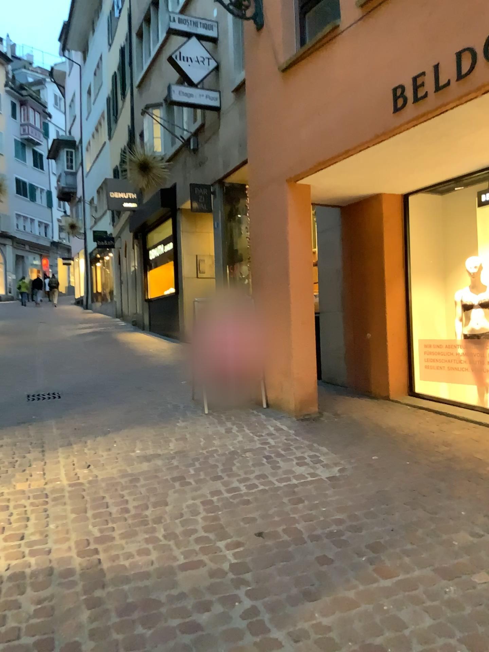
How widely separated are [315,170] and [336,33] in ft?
3.51

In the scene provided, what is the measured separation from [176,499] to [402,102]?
2.98 meters

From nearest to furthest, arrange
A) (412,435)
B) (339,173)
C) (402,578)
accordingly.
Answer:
(402,578) → (412,435) → (339,173)

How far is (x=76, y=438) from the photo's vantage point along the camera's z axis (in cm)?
439

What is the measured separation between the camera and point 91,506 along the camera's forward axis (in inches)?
121

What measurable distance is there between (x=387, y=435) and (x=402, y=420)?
0.46 m

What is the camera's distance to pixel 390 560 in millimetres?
2467

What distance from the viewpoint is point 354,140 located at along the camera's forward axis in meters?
4.21

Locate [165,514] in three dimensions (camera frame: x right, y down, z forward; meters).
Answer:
(-0.43, 1.07, 2.96)

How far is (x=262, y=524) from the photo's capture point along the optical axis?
282 cm

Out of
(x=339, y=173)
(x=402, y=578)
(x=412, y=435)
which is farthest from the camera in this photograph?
(x=339, y=173)

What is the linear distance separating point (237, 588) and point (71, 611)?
0.66 meters

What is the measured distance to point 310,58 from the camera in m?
4.72

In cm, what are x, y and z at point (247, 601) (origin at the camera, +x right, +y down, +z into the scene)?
(1, 113, 216)

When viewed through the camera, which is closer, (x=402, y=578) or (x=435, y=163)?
(x=402, y=578)

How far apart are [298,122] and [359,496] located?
3.30m

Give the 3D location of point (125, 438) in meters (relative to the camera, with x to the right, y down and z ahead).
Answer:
(-0.96, 0.97, 4.39)

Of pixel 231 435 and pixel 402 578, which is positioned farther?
pixel 231 435

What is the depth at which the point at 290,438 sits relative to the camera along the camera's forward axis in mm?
4320

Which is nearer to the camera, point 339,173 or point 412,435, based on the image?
point 412,435

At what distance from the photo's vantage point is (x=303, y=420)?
4855mm

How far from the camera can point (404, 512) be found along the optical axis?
2.95m

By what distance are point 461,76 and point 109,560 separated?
3.34m
